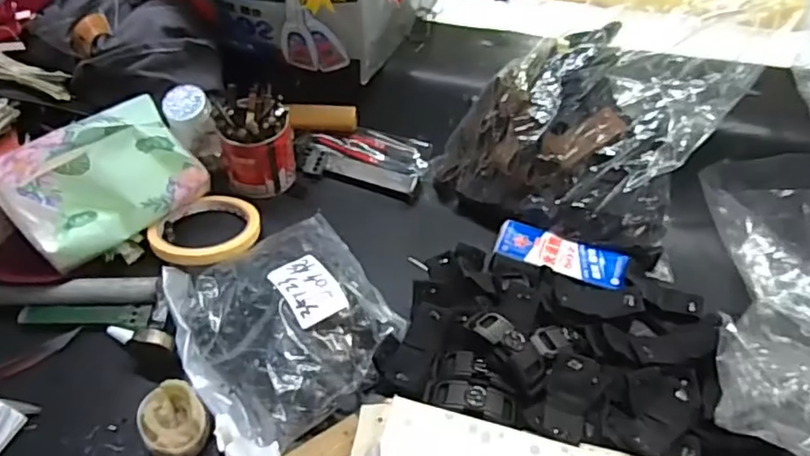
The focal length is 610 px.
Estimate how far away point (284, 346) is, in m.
0.44
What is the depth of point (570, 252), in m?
0.50
